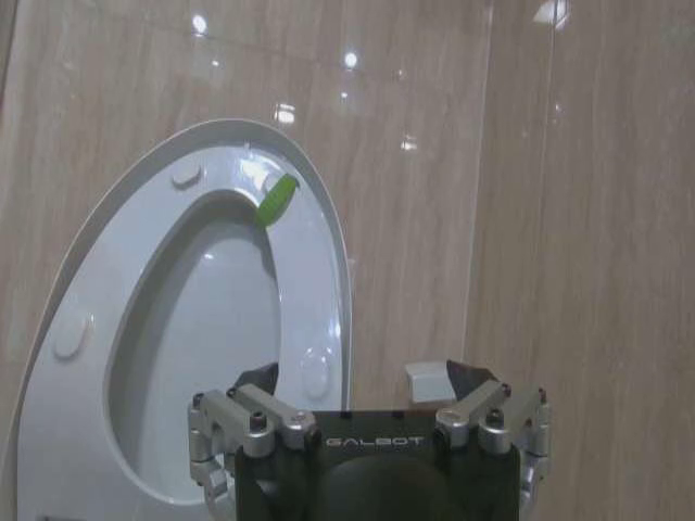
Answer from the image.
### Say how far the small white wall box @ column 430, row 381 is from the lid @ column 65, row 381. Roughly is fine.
571 millimeters.

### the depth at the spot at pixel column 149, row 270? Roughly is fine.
467 millimeters.

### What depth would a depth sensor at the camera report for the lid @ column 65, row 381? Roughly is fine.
393 millimeters.

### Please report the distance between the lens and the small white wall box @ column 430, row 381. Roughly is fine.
696 millimeters.

